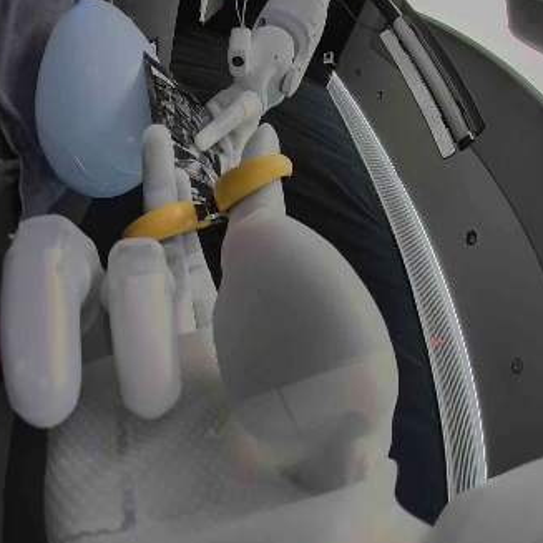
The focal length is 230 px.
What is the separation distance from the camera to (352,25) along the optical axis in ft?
6.55

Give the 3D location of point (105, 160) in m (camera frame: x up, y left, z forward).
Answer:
(0.082, 0.160, 0.164)

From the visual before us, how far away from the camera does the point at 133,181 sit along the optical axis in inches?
8.22

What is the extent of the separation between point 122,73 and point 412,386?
63.45 inches

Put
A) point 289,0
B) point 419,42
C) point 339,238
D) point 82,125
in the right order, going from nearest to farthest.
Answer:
point 82,125 → point 289,0 → point 419,42 → point 339,238

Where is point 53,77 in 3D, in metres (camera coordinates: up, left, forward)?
(0.130, 0.190, 0.100)

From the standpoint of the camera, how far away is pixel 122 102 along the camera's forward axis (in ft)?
0.49

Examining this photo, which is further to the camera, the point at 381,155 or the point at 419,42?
the point at 381,155

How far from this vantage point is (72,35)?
0.10 m

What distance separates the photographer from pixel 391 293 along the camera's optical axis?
1351 mm

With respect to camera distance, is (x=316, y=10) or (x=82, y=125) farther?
(x=316, y=10)

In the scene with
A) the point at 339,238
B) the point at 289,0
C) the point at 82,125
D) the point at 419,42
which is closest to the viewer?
the point at 82,125

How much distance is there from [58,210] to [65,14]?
258 mm

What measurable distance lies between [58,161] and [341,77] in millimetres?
2941

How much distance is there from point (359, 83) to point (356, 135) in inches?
20.63

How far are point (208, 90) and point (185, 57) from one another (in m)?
0.47

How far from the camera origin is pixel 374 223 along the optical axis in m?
1.55

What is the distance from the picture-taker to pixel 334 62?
7.500 feet

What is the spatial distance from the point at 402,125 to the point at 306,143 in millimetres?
873

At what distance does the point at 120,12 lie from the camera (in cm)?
12.9

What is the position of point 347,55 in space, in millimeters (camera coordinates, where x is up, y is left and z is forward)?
(2033, -1023, 2123)

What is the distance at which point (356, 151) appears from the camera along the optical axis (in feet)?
6.29

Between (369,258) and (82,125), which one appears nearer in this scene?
(82,125)
